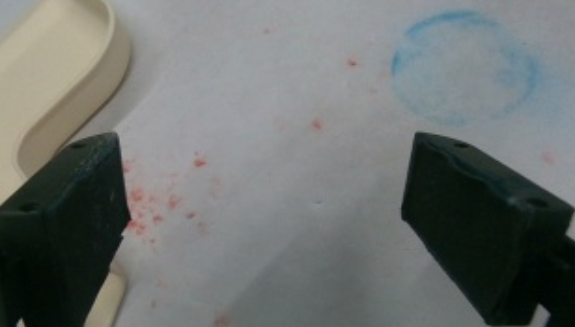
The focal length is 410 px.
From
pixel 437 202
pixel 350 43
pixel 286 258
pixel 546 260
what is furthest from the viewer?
pixel 350 43

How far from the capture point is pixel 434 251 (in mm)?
100

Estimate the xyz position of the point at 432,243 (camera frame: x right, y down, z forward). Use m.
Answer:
(0.034, 0.019, 0.100)

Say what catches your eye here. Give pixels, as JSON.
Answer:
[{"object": "blue ring", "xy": [462, 66]}]

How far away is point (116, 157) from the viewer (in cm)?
10.0

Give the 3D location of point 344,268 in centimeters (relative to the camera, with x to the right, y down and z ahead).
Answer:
(1.7, 3.2, 12.5)

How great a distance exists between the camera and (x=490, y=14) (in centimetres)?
15.7

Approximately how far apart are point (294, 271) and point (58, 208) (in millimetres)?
77

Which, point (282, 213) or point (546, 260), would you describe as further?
point (282, 213)

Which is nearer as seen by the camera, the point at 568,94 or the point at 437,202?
the point at 437,202

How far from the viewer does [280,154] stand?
147mm

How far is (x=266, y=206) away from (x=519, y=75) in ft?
0.310

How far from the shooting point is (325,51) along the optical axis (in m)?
0.165

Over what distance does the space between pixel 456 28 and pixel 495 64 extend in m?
0.020

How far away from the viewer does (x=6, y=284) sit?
6.4cm

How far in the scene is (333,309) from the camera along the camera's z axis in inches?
4.71

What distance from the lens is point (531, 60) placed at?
14.5 cm

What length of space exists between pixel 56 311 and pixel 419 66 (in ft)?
0.450
